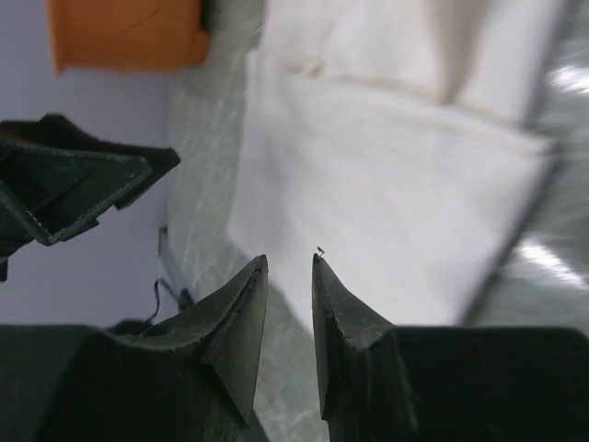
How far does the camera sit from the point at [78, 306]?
31.2 inches.
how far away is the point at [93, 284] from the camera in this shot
31.0 inches.
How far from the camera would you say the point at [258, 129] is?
13.8 inches.
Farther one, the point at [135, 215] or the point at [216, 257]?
The point at [135, 215].
